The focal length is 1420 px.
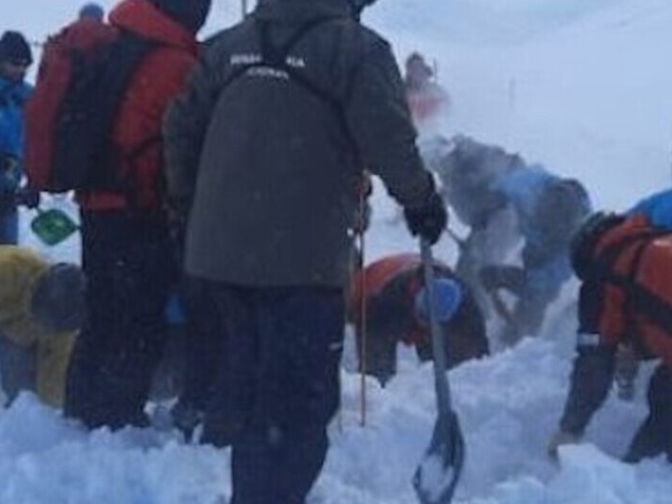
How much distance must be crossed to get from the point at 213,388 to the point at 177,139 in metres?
1.14

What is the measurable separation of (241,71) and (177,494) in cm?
136

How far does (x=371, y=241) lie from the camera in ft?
34.5

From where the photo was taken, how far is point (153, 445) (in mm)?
4989

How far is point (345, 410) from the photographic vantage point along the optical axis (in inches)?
225

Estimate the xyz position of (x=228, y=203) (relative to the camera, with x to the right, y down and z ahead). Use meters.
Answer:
(-0.32, -0.14, 4.18)

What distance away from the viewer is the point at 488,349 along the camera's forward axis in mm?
7198

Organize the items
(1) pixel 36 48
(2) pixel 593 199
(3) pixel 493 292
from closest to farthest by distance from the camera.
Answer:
(3) pixel 493 292 → (2) pixel 593 199 → (1) pixel 36 48

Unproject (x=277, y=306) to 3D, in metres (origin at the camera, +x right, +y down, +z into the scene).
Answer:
(-0.17, 0.16, 4.22)

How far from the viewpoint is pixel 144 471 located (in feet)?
15.2

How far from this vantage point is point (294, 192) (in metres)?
4.15

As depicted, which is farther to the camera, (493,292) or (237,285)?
(493,292)

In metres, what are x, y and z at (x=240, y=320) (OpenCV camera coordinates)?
(-0.29, 0.21, 4.36)

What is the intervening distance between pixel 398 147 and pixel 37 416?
1748 mm

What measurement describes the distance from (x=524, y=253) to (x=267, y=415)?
4.17 m

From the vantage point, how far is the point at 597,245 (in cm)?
547

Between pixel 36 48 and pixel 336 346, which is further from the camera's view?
pixel 36 48

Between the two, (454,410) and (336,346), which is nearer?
(336,346)

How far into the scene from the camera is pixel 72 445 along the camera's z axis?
4.80 meters

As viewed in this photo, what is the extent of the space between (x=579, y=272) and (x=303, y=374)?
1677mm

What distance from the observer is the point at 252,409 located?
4310mm

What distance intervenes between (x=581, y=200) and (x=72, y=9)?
573 inches

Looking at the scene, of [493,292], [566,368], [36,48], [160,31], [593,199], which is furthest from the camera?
[36,48]
